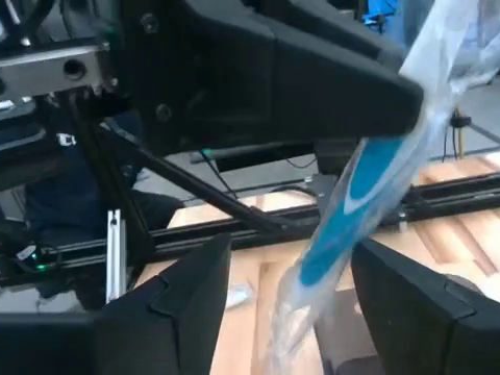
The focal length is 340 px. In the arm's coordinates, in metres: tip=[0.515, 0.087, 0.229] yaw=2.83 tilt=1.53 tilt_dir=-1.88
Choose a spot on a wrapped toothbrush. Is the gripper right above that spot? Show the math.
Wrapped toothbrush: pixel (353, 218)
Spot straight below the gripper: (298, 246)
Error right in the image ~ 0.016 m
Error up in the image ~ -0.008 m (measured parallel to the ground, though from here the point appears above the landing spot)
Image right, in the arm's axes = (cos(yaw), sin(yaw)) = (cos(2.83), sin(2.83)) = (-0.952, 0.307)
Image up, in the arm's axes = (-sin(yaw), cos(yaw)) = (-0.307, -0.952)
Move = error right * image right + error up * image up = 0.016 * (-0.952, 0.307) + (-0.008) * (-0.307, -0.952) = (-0.013, 0.013) m
Target = tip + move = (0.515, 0.087) + (-0.013, 0.013) = (0.502, 0.100) m
Length of the move = sqrt((-0.013)**2 + 0.013**2) = 0.018 m
Lined up (within 0.02 m)? 0.018 < 0.02, so yes
